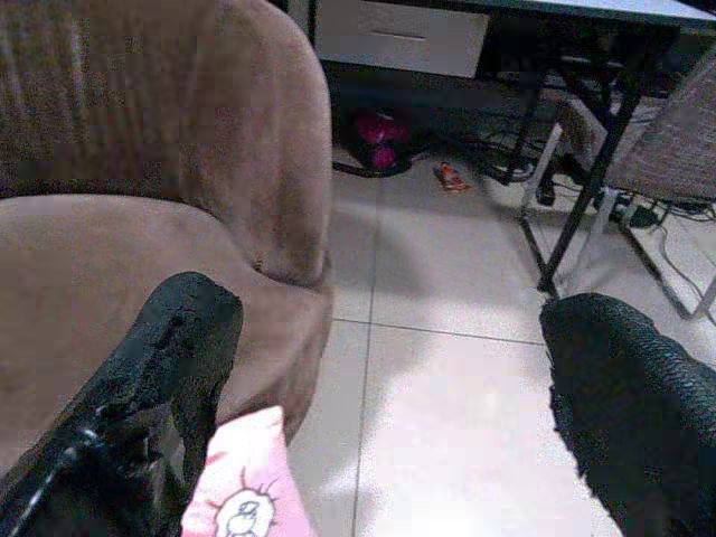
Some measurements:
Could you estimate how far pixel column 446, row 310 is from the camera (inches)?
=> Depth: 44.5 inches.
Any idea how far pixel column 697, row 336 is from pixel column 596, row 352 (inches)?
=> It comes to 52.4 inches.
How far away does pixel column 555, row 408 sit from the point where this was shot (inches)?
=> 4.2 inches from the camera.
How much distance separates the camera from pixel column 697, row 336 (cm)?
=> Looks like 112.8 centimeters.
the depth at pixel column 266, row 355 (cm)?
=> Roughly 58.6 centimeters.
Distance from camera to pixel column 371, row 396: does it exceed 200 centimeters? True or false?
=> False.
